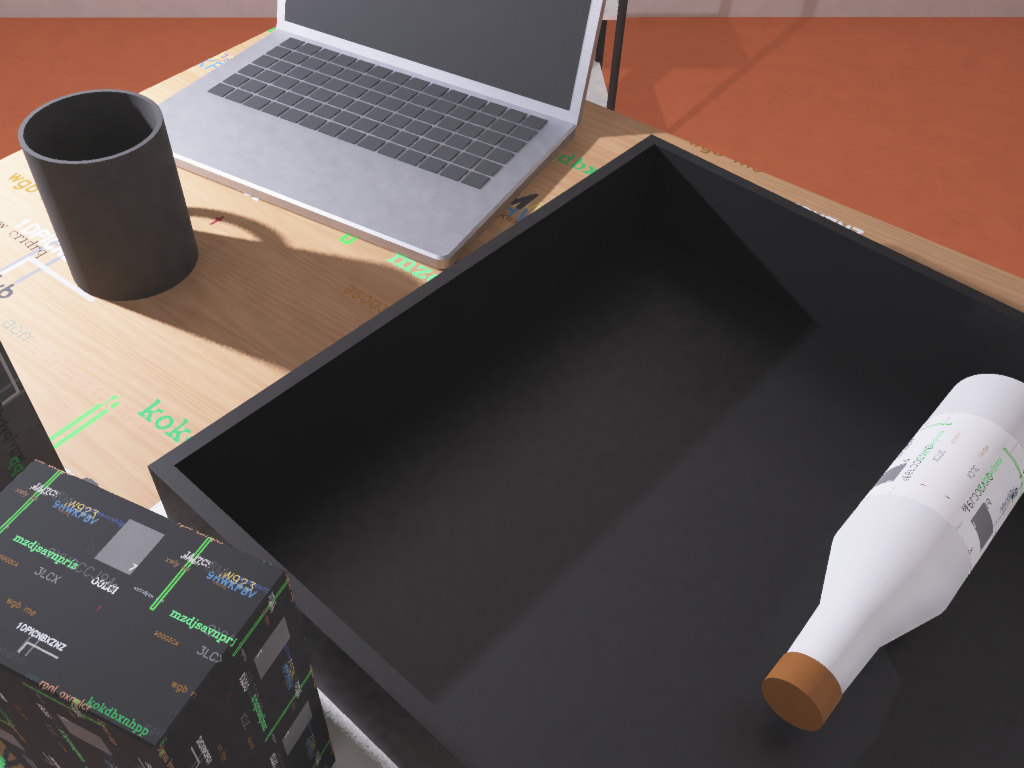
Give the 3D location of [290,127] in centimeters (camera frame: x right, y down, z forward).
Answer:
(-17.7, -20.5, 76.5)

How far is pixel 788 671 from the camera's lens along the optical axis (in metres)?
0.42

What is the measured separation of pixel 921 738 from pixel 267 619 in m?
0.31

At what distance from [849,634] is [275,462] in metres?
0.30

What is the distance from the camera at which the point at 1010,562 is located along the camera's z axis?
51.2 cm

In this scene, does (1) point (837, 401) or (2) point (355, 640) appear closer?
(2) point (355, 640)

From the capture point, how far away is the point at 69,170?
0.56 metres

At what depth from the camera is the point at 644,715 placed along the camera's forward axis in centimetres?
44.7

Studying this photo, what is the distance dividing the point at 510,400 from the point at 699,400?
0.381 ft

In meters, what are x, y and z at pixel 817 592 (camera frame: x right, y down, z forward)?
(0.159, 0.108, 0.496)

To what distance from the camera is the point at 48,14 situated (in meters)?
2.64

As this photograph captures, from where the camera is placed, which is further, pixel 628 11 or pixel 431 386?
pixel 628 11

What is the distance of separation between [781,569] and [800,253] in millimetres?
218

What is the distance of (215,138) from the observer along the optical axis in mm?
750

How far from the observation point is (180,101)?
786 mm

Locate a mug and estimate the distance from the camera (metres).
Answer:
(114, 197), 0.580 metres

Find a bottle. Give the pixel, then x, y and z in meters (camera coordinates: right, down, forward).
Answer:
[908,544], at (0.186, 0.075, 0.447)

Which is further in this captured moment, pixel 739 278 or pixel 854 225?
pixel 854 225

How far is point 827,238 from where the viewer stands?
0.59 metres
